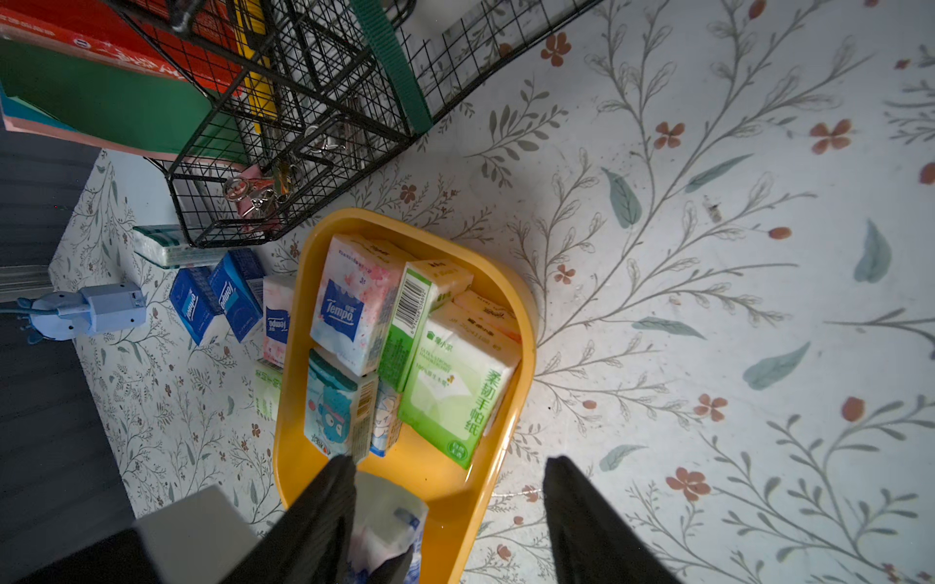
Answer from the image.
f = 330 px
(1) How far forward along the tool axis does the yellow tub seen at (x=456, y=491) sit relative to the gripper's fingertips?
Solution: 106 millimetres.
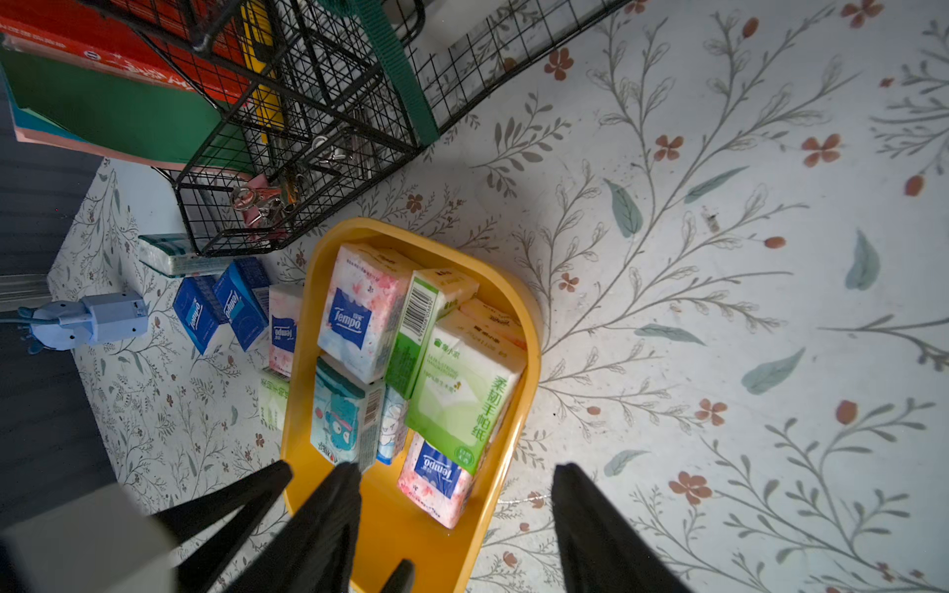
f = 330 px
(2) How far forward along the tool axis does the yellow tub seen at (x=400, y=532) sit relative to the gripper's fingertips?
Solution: 103 millimetres.
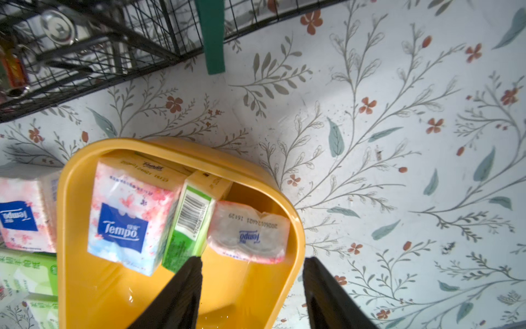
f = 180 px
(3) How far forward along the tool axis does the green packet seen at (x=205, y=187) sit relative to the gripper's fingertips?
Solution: 47 millimetres.
